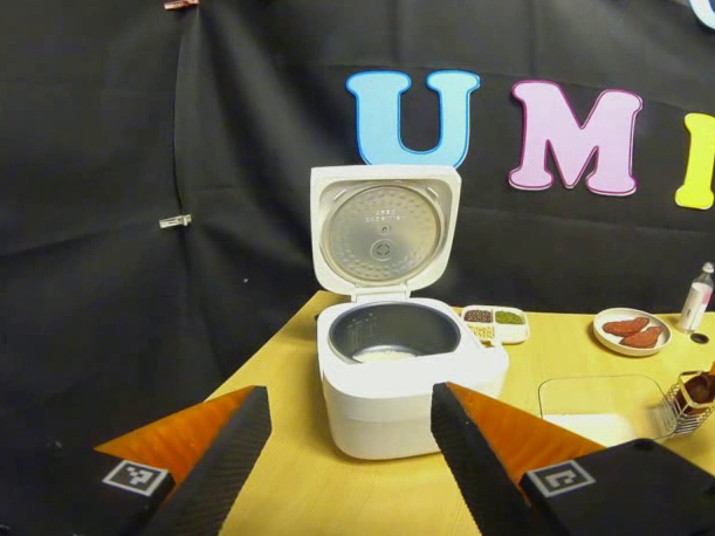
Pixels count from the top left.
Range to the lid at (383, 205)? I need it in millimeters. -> Approximately 573 mm.
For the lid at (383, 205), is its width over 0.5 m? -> No
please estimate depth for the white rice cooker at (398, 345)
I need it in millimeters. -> That's 630 mm.
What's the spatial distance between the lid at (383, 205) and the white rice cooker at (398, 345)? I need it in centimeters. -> Somewhere around 28.8 cm.
